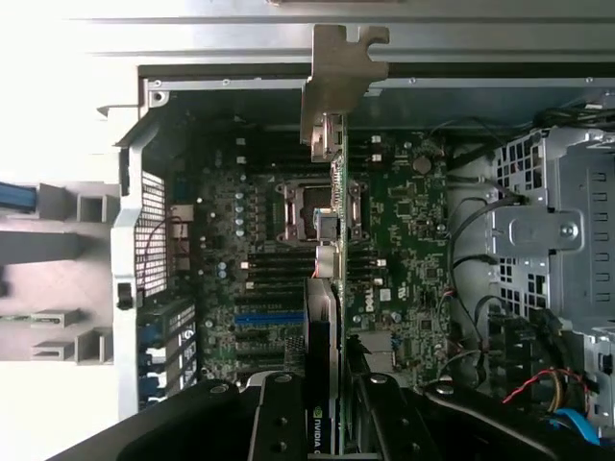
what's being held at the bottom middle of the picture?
it's an nvidia graphics card.
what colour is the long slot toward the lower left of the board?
the long slot is blue.
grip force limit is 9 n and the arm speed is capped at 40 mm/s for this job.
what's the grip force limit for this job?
the grip force limit is 9 n.
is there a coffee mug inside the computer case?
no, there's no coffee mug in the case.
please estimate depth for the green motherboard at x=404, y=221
About 42.9 cm.
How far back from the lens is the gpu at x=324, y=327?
About 13.2 cm.
